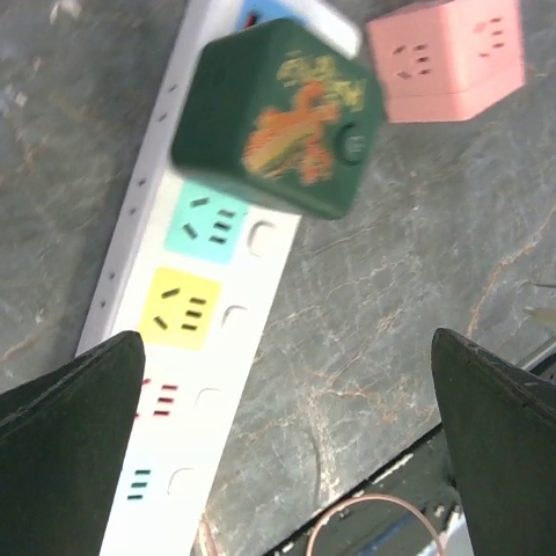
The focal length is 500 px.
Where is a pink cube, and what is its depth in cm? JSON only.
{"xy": [445, 45], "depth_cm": 24.9}
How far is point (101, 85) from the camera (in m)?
0.210
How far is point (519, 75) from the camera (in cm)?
28.3
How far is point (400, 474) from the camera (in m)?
0.407
